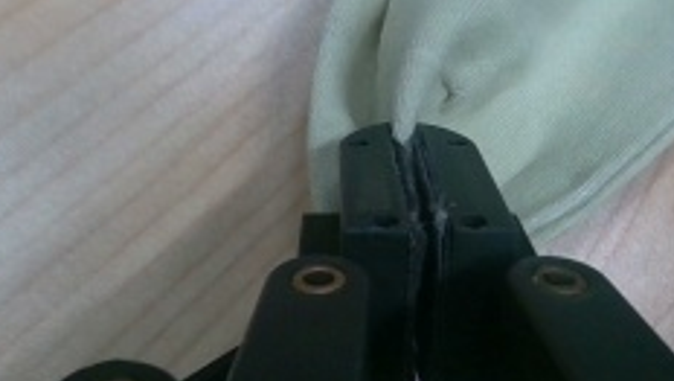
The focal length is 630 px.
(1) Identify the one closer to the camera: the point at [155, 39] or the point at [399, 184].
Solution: Closer: the point at [399, 184]
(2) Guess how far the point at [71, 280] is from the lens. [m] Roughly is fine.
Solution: It's 0.10 m away.
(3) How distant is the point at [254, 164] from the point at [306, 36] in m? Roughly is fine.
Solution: I get 0.03 m.
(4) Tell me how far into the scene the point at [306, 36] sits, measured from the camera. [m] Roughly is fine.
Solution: It's roughly 0.12 m from the lens.
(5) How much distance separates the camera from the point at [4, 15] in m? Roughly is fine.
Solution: That's 0.11 m.
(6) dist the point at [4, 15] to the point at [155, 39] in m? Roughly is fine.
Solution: That's roughly 0.03 m.
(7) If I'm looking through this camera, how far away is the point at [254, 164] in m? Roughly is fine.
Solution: Approximately 0.12 m.
